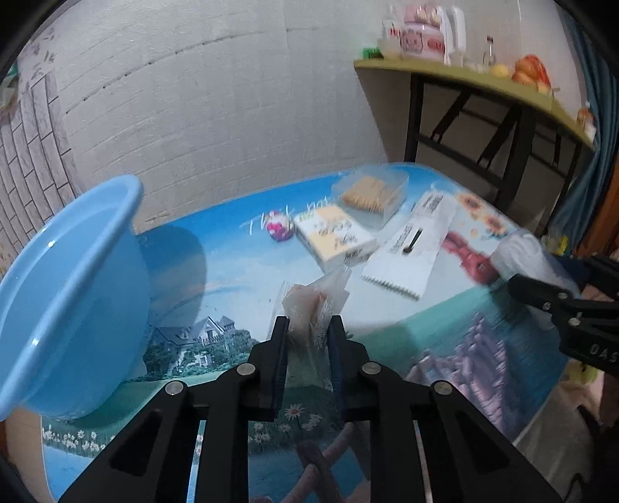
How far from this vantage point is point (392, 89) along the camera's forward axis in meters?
0.616

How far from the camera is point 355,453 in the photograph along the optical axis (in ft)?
0.305

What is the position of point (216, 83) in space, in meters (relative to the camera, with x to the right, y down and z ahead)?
(-0.246, -0.477, 0.468)

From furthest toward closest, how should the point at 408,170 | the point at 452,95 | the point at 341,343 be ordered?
1. the point at 452,95
2. the point at 408,170
3. the point at 341,343

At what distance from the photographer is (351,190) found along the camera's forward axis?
259mm

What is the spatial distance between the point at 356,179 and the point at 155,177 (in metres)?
0.623

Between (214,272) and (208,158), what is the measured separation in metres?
0.557

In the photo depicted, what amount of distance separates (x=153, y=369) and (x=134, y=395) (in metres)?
0.028

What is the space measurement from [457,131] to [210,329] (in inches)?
35.74

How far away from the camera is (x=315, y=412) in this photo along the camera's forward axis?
0.113 metres

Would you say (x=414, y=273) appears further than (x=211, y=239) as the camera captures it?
No

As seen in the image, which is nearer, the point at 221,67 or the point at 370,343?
the point at 370,343

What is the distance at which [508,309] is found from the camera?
0.142 m

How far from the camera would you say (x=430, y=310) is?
15.4 centimetres

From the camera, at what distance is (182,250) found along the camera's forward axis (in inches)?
9.03

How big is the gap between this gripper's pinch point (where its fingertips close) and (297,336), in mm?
21

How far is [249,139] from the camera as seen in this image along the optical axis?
61.6cm

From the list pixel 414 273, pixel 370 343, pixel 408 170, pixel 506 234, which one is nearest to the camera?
pixel 370 343

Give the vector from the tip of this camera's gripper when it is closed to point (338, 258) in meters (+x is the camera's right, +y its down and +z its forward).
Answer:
(0.022, -0.037, 0.047)

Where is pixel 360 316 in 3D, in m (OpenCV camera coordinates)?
(0.035, 0.037, 0.158)

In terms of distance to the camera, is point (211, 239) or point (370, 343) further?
point (211, 239)

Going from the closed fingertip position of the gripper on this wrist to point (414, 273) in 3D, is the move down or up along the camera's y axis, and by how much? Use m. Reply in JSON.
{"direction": "up", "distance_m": 0.027}

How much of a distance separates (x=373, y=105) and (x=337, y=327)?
0.804 meters

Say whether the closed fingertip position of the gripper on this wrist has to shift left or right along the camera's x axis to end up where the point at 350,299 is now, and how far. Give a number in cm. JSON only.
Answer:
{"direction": "right", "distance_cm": 3.0}

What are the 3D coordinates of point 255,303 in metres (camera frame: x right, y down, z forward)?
(-0.040, 0.031, 0.172)

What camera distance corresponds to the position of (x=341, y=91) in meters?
0.589

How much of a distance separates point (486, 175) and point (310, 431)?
626 millimetres
